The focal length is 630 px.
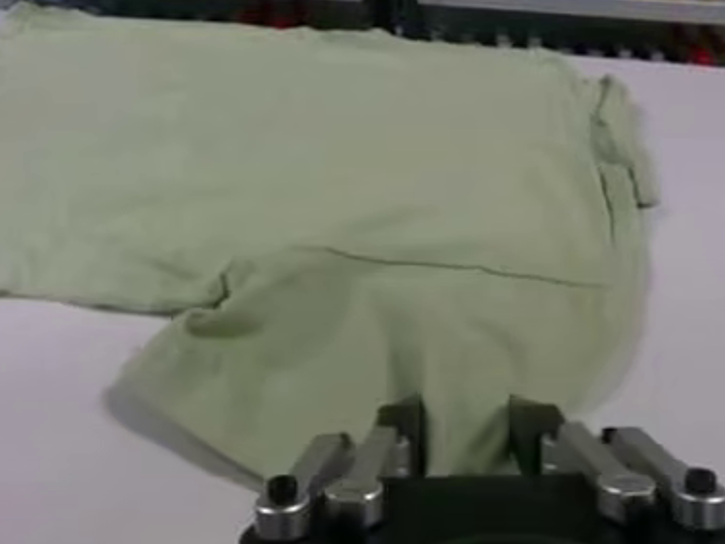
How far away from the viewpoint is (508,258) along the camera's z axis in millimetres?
307

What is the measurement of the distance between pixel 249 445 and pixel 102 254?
146 millimetres

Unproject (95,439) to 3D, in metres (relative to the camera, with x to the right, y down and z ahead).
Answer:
(-0.092, 0.058, 0.233)

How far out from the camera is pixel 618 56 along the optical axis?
1.363m

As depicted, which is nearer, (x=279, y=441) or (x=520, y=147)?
(x=279, y=441)

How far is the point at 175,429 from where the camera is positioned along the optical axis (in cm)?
23.7

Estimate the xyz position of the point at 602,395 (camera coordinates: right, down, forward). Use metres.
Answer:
(0.093, 0.048, 0.233)

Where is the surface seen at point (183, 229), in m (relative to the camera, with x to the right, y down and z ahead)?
(-0.090, -0.022, 0.339)

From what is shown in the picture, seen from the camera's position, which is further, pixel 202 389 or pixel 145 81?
pixel 145 81

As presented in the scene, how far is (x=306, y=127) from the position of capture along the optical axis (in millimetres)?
448

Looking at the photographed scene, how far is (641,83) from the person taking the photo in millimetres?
533

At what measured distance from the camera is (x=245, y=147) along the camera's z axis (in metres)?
0.423

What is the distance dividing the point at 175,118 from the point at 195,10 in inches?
49.96

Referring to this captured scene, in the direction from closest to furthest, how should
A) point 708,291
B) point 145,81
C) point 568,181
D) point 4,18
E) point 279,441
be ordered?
point 279,441 → point 708,291 → point 568,181 → point 145,81 → point 4,18

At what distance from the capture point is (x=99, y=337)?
27.7cm

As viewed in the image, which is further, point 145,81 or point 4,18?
point 4,18

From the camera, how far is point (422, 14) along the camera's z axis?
131.4cm

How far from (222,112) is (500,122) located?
201 mm

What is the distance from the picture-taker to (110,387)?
9.95 inches

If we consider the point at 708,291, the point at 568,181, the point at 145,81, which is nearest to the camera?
the point at 708,291

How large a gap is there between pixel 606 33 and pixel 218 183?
4.395ft

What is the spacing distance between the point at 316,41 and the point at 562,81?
0.235m
